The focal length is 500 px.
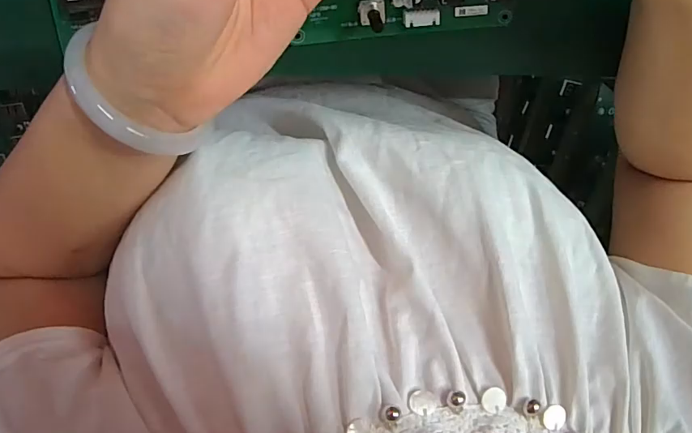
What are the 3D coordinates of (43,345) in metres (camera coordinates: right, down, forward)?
(-0.123, 0.058, 0.175)

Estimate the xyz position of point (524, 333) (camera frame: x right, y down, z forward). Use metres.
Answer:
(0.075, 0.051, 0.200)

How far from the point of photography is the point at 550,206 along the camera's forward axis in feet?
0.758

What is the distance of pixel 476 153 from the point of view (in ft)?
0.767

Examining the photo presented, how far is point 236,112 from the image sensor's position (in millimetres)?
298

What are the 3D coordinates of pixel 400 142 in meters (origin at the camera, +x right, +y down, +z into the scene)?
(0.026, -0.034, 0.232)

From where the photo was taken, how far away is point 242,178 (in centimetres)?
20.8

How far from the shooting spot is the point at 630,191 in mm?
309

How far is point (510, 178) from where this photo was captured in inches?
9.13

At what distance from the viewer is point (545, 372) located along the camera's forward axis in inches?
7.85

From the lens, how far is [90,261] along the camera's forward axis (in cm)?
24.0

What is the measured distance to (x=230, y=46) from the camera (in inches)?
6.39
